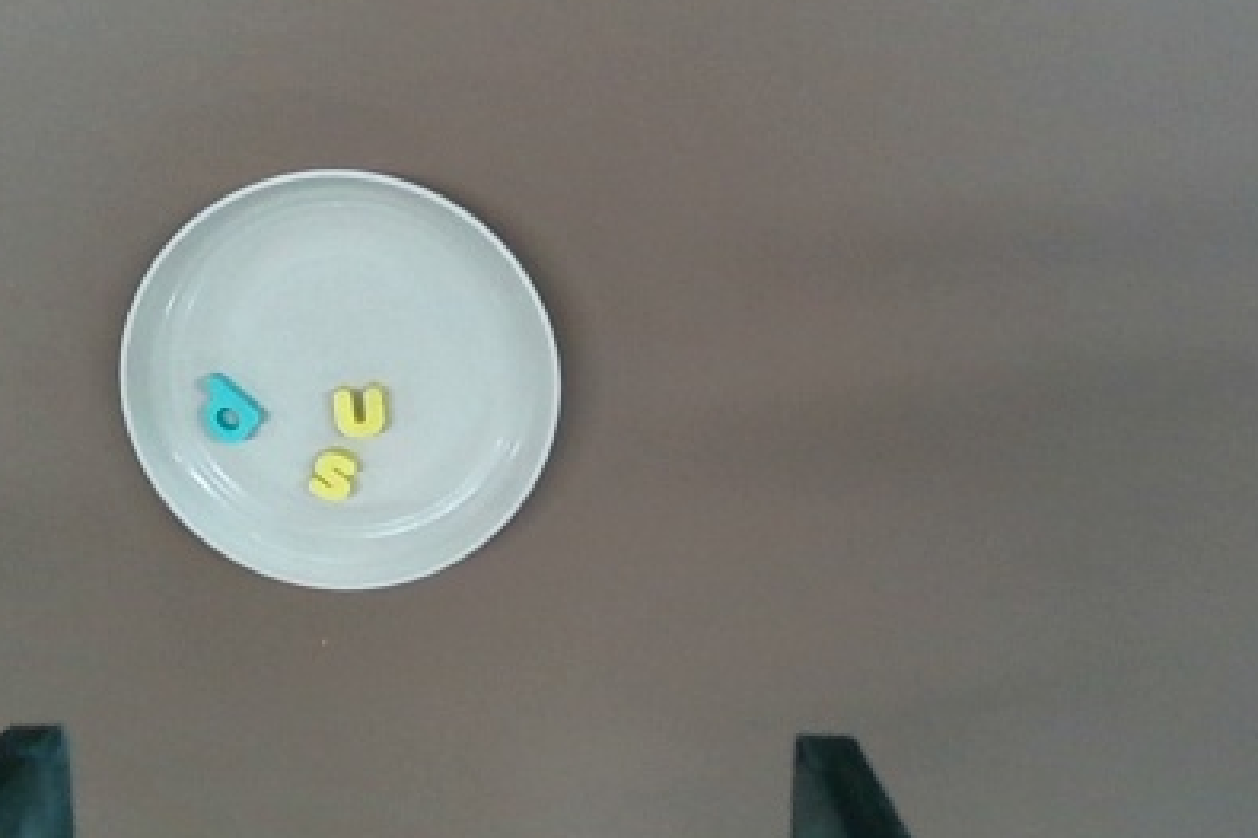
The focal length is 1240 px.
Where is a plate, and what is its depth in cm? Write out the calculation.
Position in the image: (335, 348)
Opposite edges: (122, 379), (558, 379)
Span in the image = 558 - 122 = 436 px
True span ≈ 19.7 cm
Distance = focal length × true span / span in the image = 1240 × 19.7 / 436 = 56.0 cm
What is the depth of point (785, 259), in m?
0.571
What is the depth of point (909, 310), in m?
0.577
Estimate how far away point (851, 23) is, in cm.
54.5
